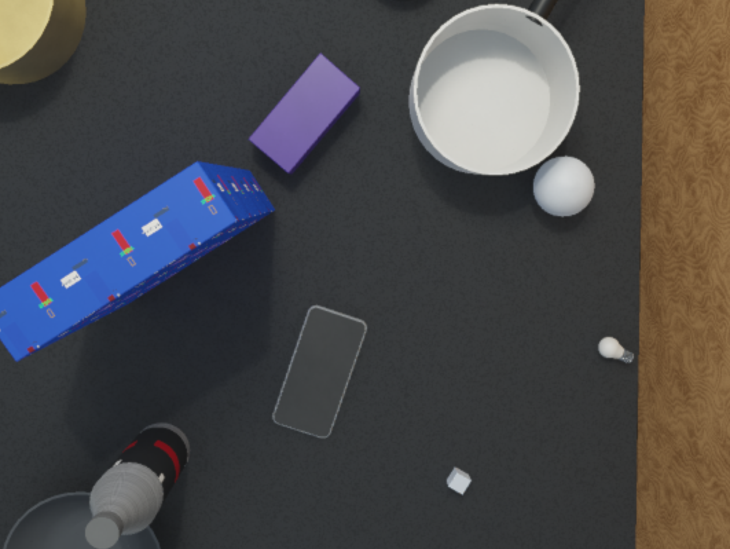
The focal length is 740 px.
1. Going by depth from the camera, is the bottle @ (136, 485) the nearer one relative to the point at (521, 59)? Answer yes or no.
Yes
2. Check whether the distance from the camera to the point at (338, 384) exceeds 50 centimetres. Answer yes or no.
Yes
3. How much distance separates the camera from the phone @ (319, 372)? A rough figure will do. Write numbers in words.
Eighty-seven centimetres
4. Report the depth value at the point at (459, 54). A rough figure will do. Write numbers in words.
Eighty-three centimetres
